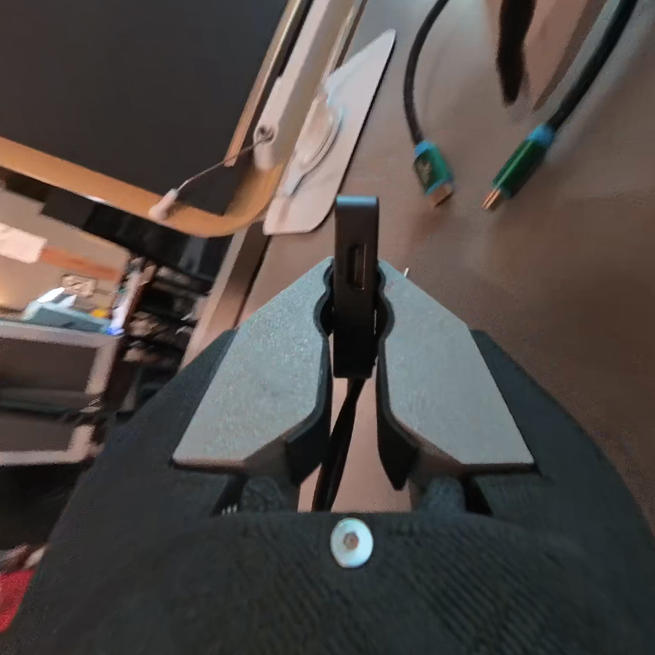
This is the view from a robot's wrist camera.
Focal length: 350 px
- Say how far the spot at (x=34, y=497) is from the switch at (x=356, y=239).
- 209.5 cm
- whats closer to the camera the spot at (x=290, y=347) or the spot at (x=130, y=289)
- the spot at (x=290, y=347)
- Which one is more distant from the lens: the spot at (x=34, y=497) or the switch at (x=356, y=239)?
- the spot at (x=34, y=497)
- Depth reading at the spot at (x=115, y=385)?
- 128.8 cm
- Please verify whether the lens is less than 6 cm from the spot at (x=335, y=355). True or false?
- false
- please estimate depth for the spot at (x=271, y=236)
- 44.4 cm
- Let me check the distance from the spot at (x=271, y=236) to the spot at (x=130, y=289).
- 204.4 cm
